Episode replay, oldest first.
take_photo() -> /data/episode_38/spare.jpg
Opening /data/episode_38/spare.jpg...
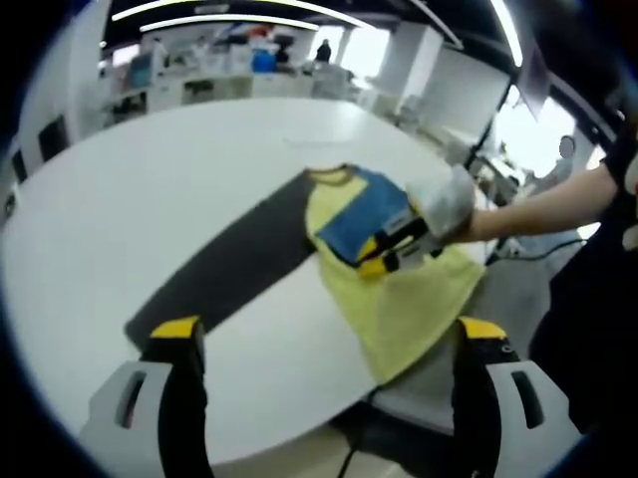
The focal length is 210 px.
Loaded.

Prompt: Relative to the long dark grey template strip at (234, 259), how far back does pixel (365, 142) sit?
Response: My estimate is 45.0 cm.

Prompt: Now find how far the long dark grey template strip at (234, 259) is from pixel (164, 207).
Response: approx 19.1 cm

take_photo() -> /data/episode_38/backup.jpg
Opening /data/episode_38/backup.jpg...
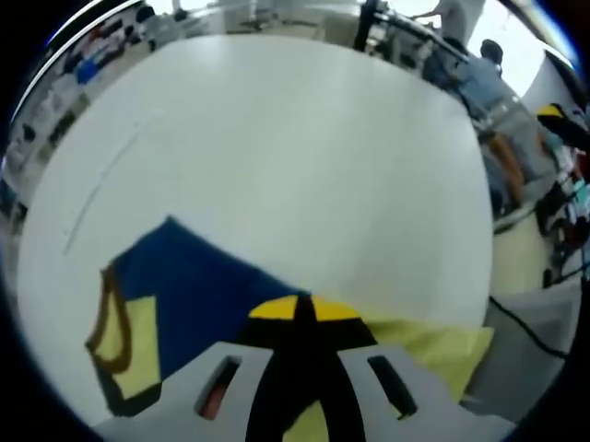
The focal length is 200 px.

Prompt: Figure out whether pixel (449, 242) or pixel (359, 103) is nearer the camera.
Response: Should be pixel (449, 242).

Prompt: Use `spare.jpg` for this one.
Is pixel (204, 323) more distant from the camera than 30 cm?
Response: No.

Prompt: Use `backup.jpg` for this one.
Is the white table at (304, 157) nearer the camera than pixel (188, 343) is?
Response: No.

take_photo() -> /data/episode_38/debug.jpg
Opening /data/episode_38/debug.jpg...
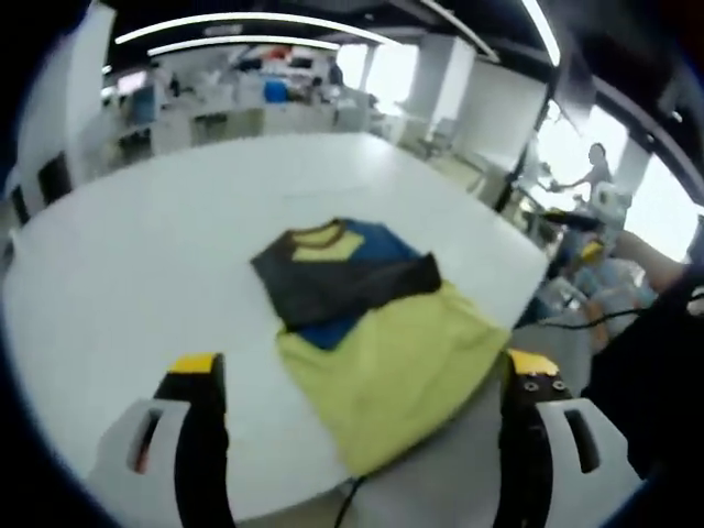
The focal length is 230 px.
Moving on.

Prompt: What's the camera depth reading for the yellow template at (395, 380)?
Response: It's 28.9 cm away.

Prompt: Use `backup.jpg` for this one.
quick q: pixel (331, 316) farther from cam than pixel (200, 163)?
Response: No.

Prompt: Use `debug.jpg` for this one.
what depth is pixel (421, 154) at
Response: It's 364.5 cm away.

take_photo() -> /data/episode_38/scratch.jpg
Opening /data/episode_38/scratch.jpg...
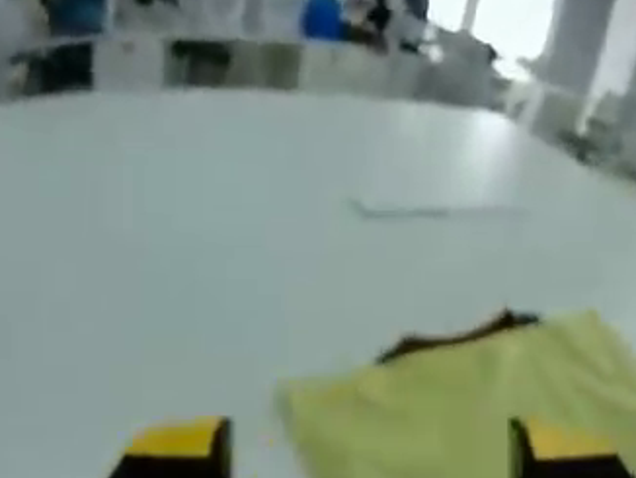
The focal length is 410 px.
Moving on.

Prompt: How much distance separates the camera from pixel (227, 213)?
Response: Its depth is about 47.8 cm.

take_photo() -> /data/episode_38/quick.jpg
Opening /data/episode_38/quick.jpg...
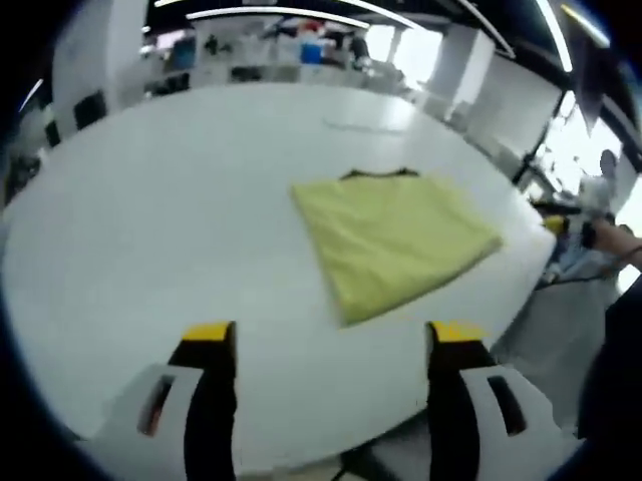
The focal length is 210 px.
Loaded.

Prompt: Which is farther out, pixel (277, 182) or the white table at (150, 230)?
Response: The farther one is pixel (277, 182).

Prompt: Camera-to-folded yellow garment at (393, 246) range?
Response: Looks like 26.3 cm.

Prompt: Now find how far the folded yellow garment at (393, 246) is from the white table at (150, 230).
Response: Approximately 32.2 cm.

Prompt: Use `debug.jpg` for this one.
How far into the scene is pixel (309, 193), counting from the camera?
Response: Pixel (309, 193) sits about 61.2 cm away.

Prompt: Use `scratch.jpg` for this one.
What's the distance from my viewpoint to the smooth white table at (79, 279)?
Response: The smooth white table at (79, 279) sits about 34.6 cm away.

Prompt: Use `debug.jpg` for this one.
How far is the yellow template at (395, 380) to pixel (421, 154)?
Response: roughly 399.9 cm

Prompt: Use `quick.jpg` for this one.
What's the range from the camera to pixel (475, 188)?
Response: 47.3 cm from the camera.

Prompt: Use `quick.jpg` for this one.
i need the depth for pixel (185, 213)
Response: About 23.9 cm from the camera.

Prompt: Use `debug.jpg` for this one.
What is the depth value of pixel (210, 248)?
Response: Around 39.0 cm.

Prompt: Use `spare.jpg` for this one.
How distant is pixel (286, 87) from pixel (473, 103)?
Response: Best guess: 388.8 cm.

